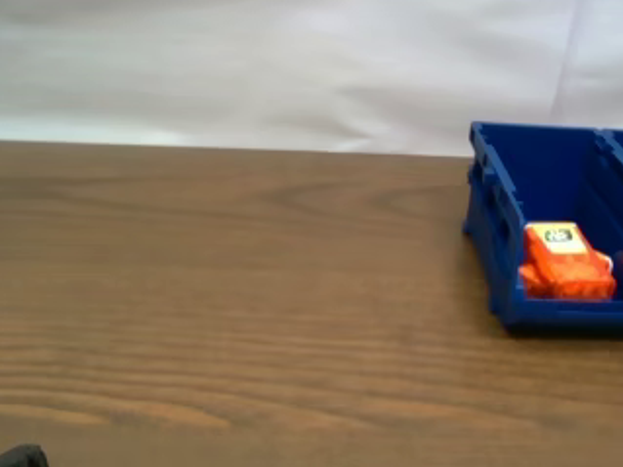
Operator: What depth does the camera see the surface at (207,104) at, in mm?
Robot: roughly 587 mm
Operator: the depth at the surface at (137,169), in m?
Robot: roughly 0.579 m
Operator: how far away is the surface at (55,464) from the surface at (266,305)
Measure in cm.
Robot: roughly 15.5 cm
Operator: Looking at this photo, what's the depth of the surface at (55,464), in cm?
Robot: roughly 30.0 cm
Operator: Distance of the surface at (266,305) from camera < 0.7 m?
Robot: yes
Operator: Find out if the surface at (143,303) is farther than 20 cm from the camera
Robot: yes
